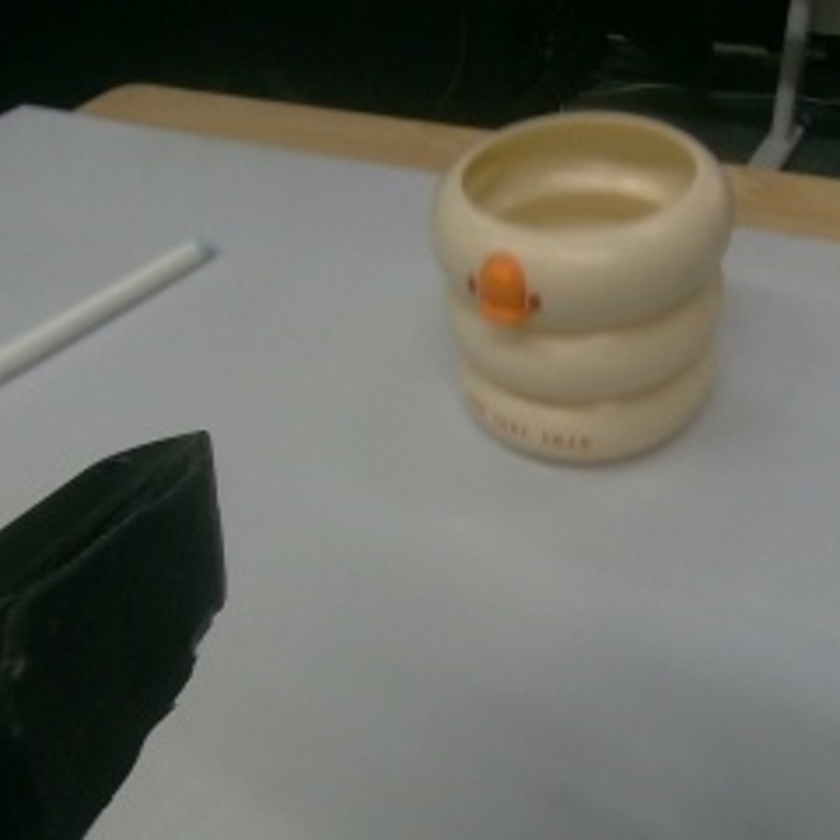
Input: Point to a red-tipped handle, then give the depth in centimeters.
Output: There isn't a red-tipped handle in this view.
